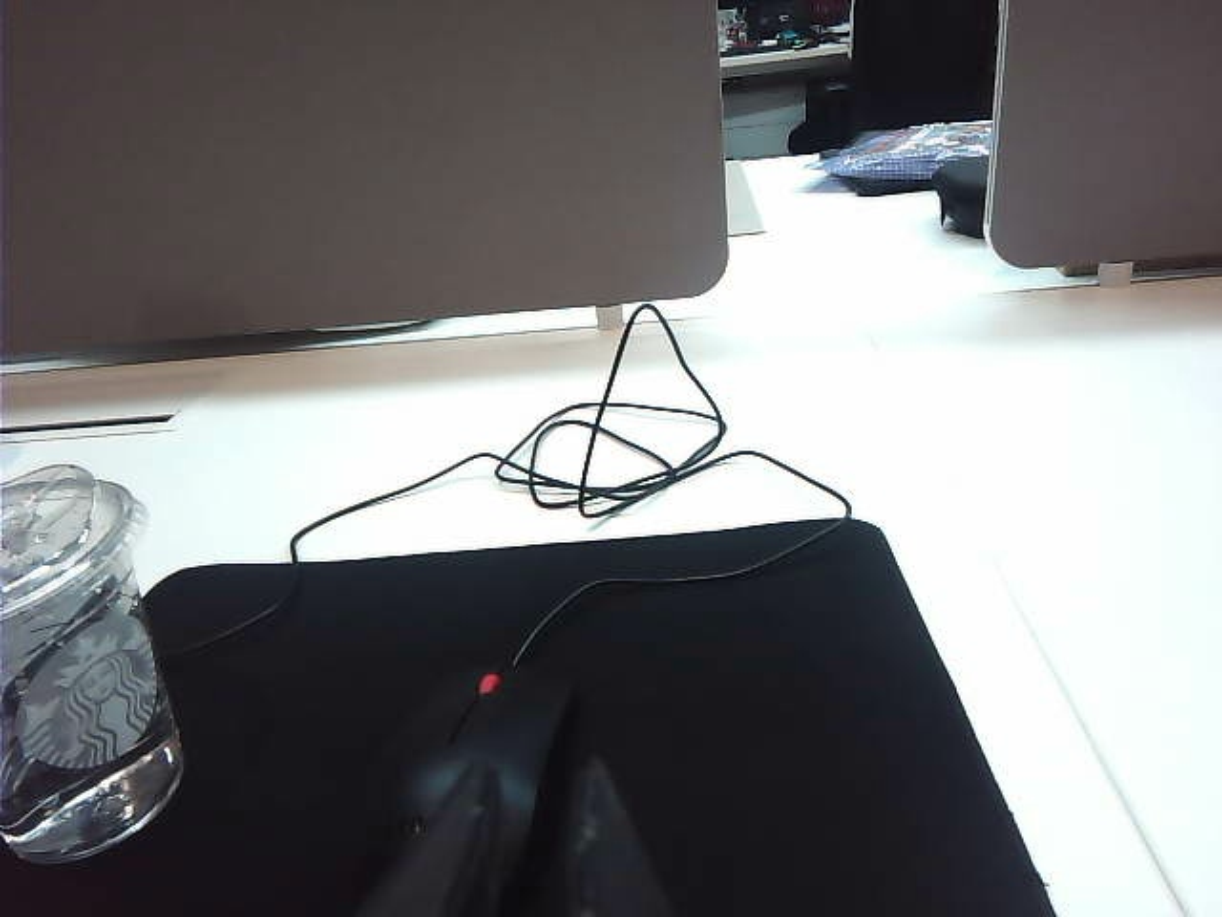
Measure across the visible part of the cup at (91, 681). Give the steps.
Actual size ≈ 12.6 cm
Opposite edges: (91, 476), (91, 854)
Size in the image = 854 − 476 = 378 px
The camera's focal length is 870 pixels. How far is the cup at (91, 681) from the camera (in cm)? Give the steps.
Depth = focal length × actual size ÷ size in the image = 870 × 12.6 ÷ 378 = 29.0 cm
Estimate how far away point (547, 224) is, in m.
0.693
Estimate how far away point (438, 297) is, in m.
0.728
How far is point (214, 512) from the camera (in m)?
0.513
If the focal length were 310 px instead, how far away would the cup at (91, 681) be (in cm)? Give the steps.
Depth = focal length × actual size ÷ size in the image = 310 × 12.6 ÷ 378 = 10.3 cm
